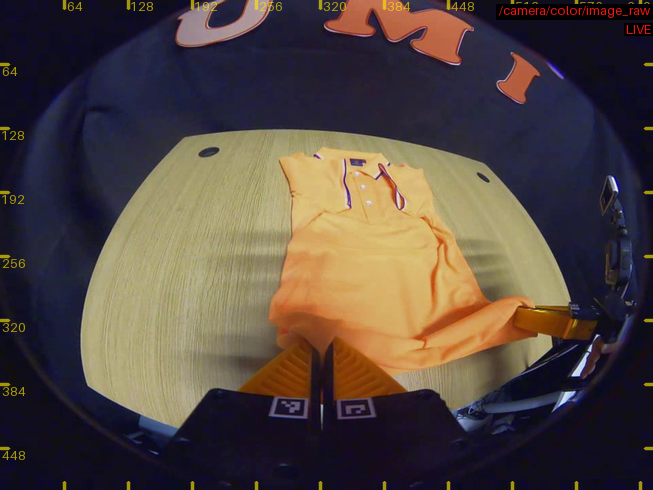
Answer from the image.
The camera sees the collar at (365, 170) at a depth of eighteen inches.
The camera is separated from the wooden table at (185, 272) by ten inches.
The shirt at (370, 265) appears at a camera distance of twelve inches.
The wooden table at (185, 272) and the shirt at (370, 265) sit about ten inches from each other.
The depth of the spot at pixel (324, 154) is nineteen inches.
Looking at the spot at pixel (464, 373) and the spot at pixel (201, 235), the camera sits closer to the spot at pixel (464, 373).
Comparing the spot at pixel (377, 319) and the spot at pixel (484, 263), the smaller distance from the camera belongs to the spot at pixel (377, 319).
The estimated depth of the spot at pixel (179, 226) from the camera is twelve inches.
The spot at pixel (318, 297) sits ten inches from the camera.
